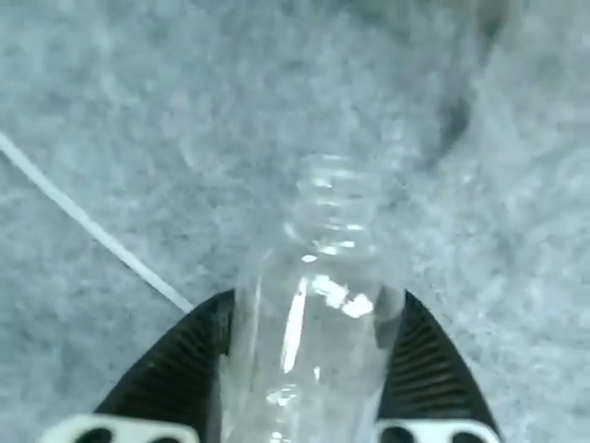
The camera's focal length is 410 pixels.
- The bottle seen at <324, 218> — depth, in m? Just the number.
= 0.112
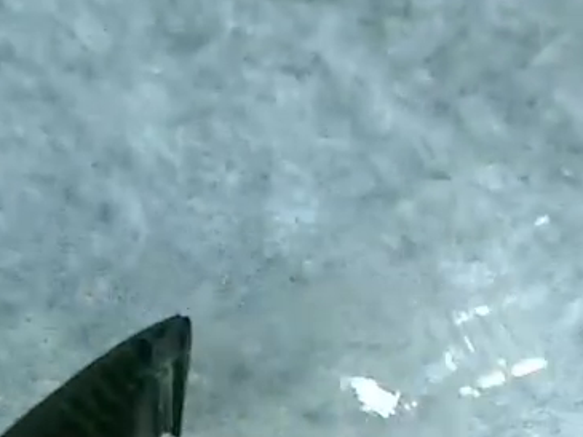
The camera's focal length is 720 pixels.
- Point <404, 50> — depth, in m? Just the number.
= 0.111
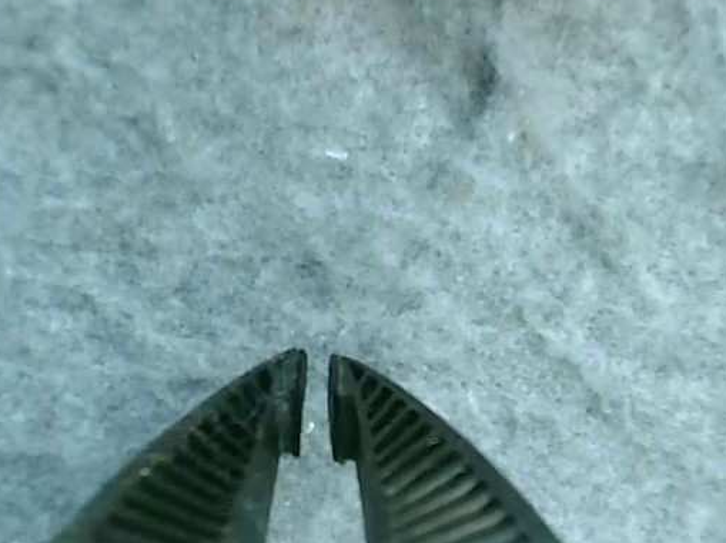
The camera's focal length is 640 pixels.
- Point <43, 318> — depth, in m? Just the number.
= 0.126
